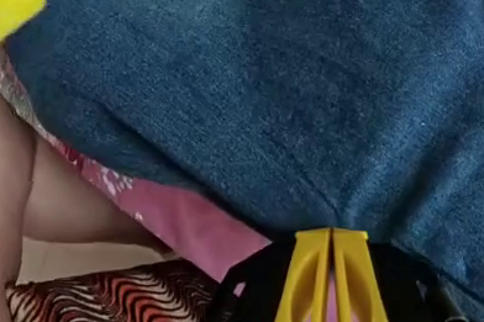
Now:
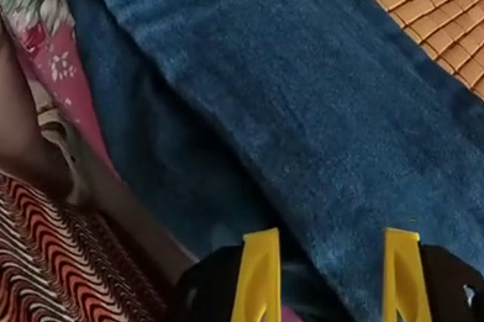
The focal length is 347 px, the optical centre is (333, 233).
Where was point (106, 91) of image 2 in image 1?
moved
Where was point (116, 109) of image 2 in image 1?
moved
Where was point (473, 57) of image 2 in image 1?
out of view
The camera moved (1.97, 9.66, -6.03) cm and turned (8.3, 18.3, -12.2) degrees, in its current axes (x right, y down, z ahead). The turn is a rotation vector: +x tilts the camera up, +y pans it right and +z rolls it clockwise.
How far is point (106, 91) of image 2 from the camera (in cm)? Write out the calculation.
Match in image 1: it moved, so can't triangulate
Estimated depth ≈ 21.8 cm
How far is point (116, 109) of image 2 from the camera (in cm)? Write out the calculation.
Match in image 1: it moved, so can't triangulate
Estimated depth ≈ 22.1 cm
